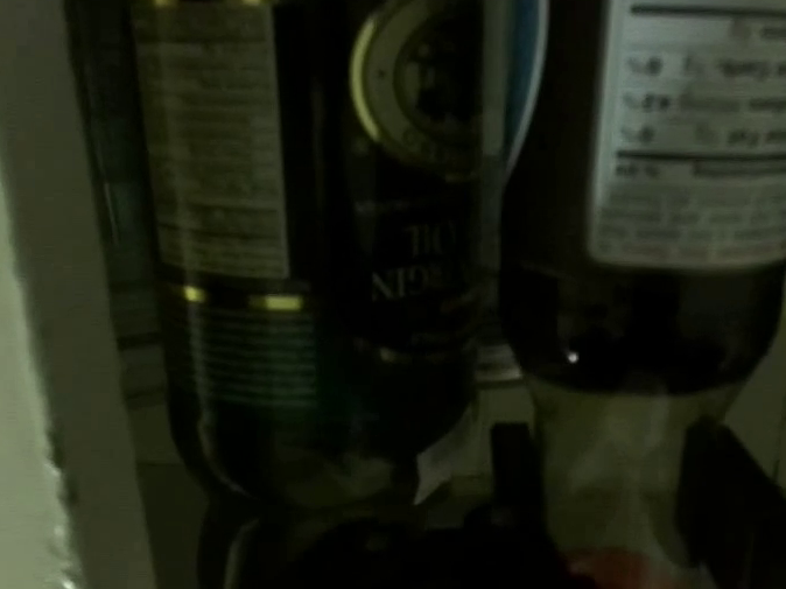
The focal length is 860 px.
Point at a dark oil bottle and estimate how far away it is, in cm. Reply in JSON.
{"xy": [308, 61], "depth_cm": 13.9}
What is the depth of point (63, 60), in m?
0.109
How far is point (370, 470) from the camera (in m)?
0.170
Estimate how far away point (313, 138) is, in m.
0.143
